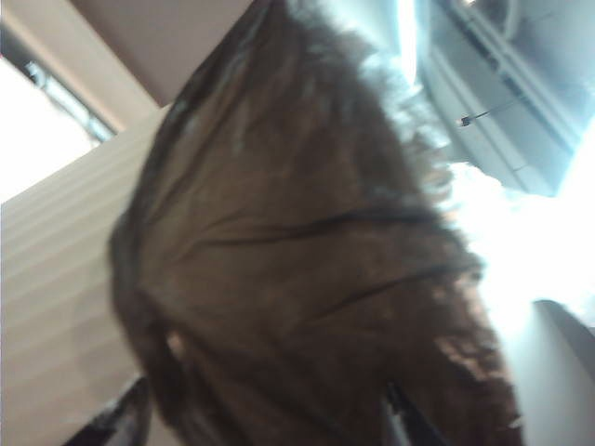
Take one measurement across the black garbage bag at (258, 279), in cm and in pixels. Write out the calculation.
Actual span ≈ 7.9 cm
Edges: (128, 337), (427, 205)
Span in pixels = √((427 - 128)² + (337 - 205)²) = 327 px
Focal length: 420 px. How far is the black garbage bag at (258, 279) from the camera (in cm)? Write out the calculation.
Depth = focal length × actual span / span in pixels = 420 × 7.9 / 327 = 10.1 cm
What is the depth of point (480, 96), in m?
4.763
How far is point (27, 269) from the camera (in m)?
0.152
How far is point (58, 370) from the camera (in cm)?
13.7
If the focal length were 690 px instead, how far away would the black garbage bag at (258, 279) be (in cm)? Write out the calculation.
Depth = focal length × actual span / span in pixels = 690 × 7.9 / 327 = 16.7 cm
